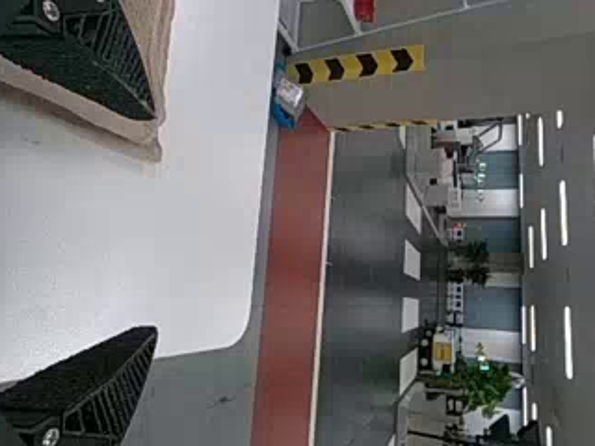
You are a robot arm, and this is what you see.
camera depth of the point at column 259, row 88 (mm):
491
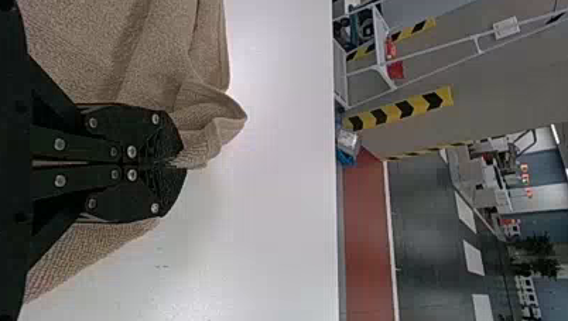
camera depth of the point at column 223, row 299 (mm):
274
